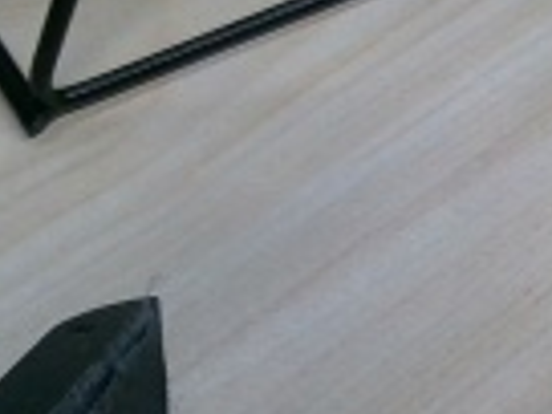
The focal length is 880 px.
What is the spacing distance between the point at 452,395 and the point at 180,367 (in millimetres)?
40

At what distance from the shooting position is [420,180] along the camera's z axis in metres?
0.148

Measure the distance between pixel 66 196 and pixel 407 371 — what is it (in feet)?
0.195

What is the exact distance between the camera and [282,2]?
16.9cm

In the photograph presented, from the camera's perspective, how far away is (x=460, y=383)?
0.420 ft

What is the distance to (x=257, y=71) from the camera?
15.9cm

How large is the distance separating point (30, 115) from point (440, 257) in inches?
2.72

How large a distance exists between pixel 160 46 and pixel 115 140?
2.2cm

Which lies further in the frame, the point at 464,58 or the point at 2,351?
the point at 464,58

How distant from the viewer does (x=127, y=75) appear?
15.5 cm

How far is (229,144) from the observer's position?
0.493 feet

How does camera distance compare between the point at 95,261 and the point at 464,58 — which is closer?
the point at 95,261

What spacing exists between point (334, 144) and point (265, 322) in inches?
1.39

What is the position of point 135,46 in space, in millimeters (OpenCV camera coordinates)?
(-24, -27, 161)

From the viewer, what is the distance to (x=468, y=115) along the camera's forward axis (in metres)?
0.156

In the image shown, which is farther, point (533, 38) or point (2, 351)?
point (533, 38)

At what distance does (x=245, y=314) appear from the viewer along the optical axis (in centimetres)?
13.3

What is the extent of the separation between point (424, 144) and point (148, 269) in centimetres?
5.1

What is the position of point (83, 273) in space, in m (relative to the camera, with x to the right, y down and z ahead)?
(-0.028, 0.010, 0.136)

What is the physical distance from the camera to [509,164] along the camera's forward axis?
15.0 cm

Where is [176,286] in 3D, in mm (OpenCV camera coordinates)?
(-15, 12, 135)
